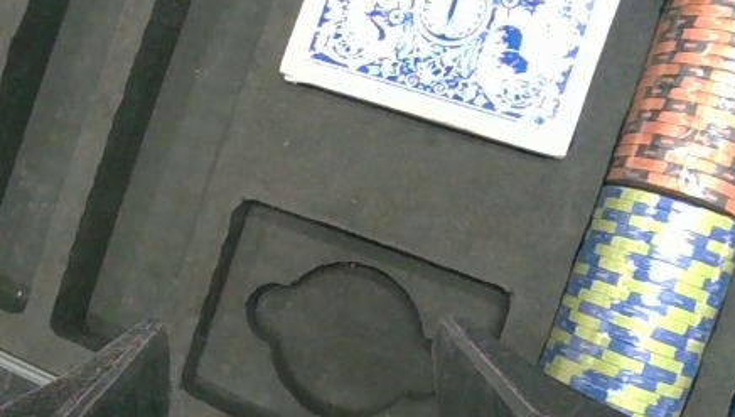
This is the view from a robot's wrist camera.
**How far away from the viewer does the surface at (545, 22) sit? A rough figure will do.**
218 millimeters

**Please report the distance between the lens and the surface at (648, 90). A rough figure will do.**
210 millimeters

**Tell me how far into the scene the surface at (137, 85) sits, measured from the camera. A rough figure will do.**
255 millimeters

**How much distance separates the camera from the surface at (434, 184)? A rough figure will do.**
224 millimeters

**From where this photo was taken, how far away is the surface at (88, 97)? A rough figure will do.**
272 millimeters

